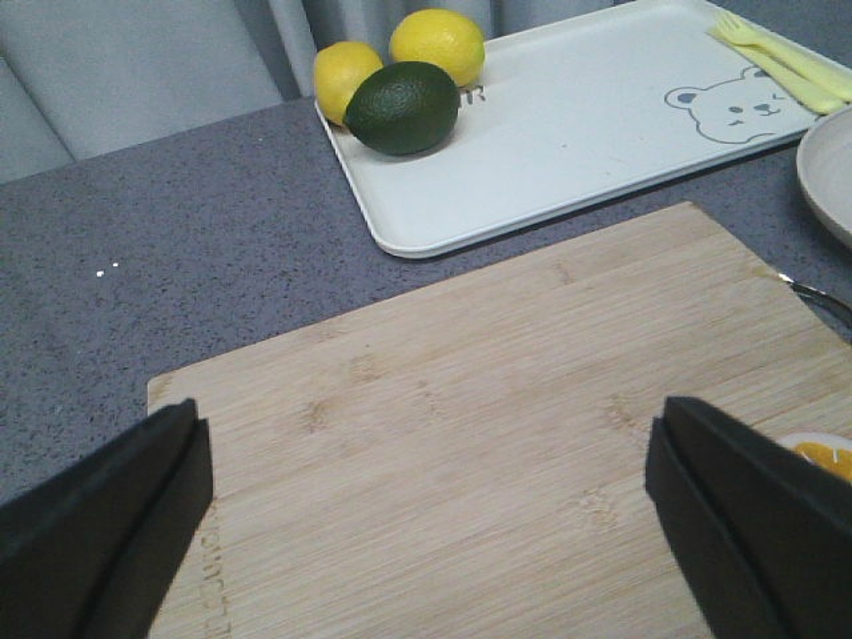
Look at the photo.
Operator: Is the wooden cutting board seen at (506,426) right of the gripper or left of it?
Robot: Right, no doubt.
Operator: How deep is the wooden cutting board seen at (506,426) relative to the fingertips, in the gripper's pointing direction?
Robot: Around 16.0 cm to go.
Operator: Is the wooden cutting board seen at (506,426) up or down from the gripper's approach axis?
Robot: Go down.
